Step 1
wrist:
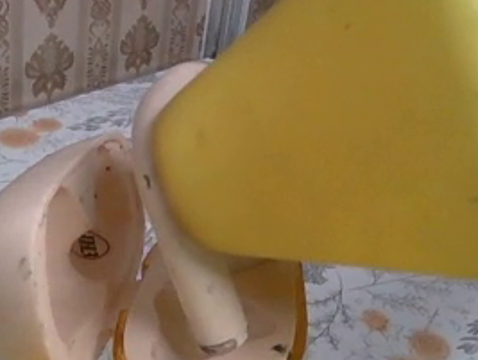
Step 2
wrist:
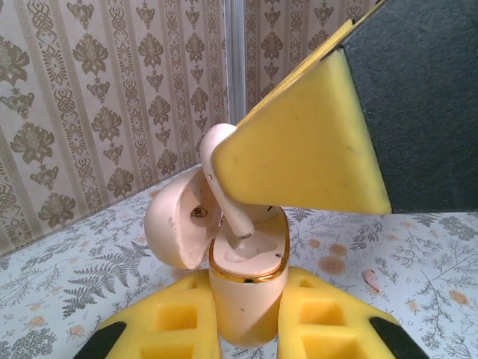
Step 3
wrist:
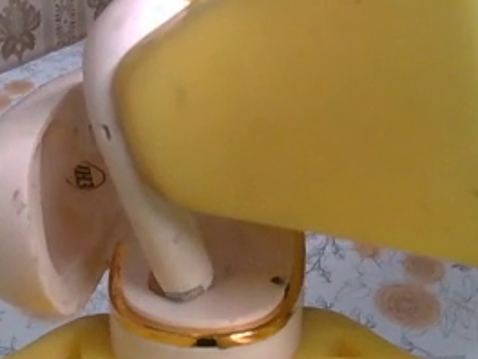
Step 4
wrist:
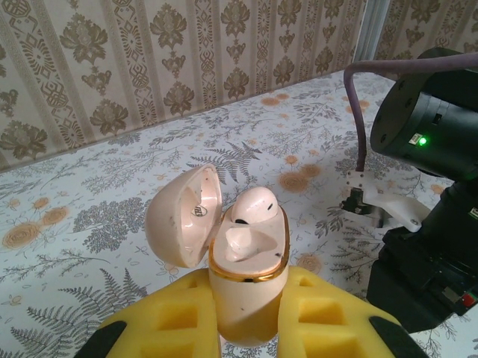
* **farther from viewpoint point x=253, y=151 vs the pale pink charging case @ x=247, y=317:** point x=253, y=151
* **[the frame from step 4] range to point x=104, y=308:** 0.291 m
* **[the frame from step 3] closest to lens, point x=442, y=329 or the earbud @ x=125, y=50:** the earbud @ x=125, y=50
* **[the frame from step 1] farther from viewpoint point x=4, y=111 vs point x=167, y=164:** point x=4, y=111
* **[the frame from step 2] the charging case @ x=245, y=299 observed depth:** 0.076 m
